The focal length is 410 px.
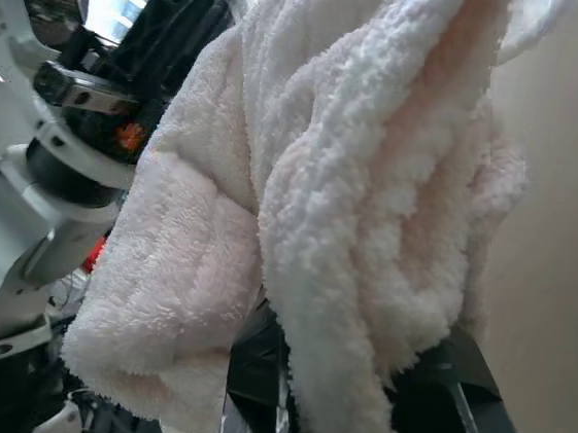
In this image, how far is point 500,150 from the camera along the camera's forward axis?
0.215ft

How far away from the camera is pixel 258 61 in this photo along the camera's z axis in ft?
0.306

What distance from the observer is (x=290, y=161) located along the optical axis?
2.41 inches

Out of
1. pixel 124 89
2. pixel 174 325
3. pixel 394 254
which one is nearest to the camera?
pixel 394 254

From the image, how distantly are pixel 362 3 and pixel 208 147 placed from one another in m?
0.050

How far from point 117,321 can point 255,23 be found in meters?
0.076

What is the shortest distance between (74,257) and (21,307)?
3.9 cm

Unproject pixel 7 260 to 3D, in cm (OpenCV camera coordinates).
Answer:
(-13.1, 2.1, 18.5)

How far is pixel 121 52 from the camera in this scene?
145 millimetres

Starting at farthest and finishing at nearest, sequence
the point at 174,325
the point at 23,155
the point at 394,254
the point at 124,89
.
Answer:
1. the point at 23,155
2. the point at 124,89
3. the point at 174,325
4. the point at 394,254

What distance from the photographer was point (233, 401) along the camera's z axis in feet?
0.190

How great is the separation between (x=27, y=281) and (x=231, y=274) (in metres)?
0.167

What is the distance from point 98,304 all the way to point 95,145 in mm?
99

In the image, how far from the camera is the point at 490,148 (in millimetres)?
65

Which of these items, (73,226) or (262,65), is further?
(73,226)

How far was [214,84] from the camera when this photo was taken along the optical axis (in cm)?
10.4

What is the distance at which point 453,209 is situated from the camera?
60mm

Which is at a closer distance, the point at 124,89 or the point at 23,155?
the point at 124,89

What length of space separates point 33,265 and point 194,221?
146 millimetres

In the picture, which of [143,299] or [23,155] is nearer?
[143,299]

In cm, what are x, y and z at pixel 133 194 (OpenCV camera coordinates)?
(-3.7, -0.5, 9.7)

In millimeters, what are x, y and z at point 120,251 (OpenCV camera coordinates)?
(-38, 8, 89)

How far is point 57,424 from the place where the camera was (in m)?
0.222
